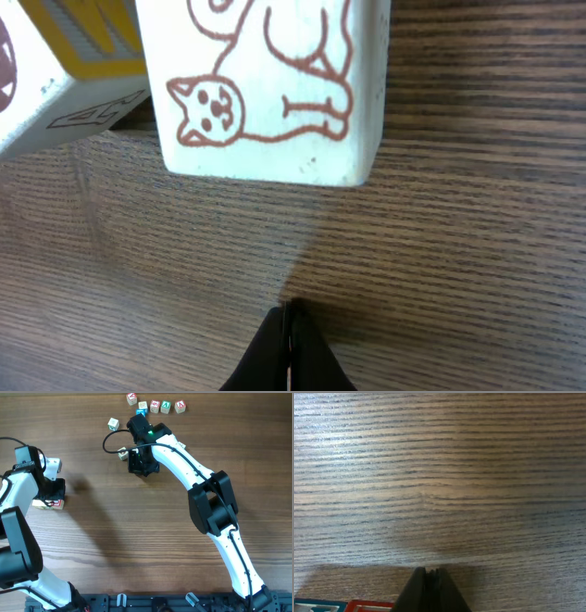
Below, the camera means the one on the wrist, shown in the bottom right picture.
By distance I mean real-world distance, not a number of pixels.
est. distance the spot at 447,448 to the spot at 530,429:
0.038 m.
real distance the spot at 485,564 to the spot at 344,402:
0.100 m.
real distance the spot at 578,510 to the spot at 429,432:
0.080 m.
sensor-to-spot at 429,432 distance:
0.101 m.
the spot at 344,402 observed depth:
0.097 m.
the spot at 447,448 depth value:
0.103 m.
